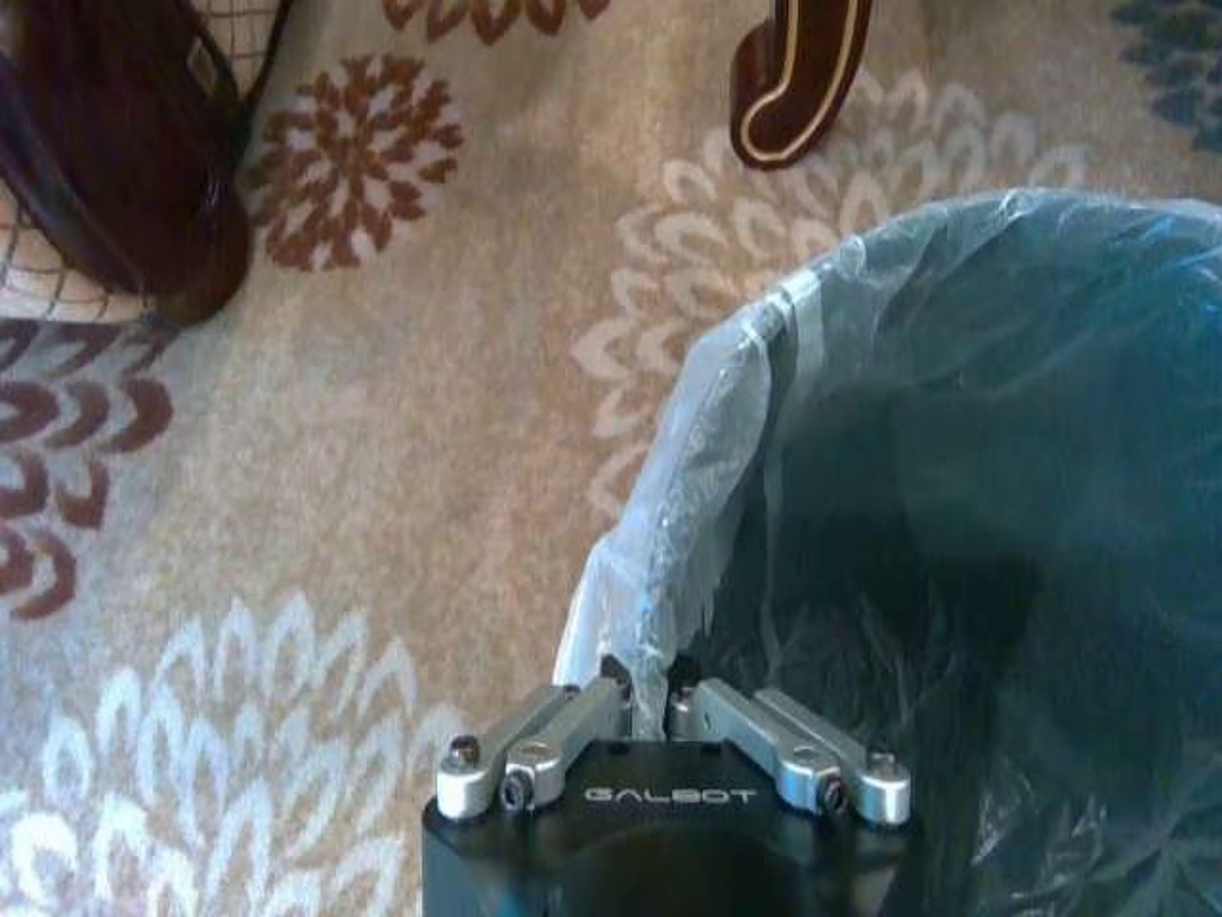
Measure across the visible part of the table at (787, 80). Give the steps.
Actual size ~ 9.2 cm
Edge pixels: (732, 71), (847, 90)
Apparent size = sqrt((847 - 732)**2 + (90 - 71)**2) = 117 px
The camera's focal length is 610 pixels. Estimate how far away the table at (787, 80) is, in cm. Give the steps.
Depth = focal length * actual size / apparent size = 610 * 9.2 / 117 = 48.0 cm
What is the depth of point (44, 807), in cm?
41.4
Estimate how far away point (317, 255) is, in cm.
56.5
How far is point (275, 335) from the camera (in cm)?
53.7
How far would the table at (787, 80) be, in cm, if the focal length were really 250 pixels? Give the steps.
Depth = focal length * actual size / apparent size = 250 * 9.2 / 117 = 19.7 cm
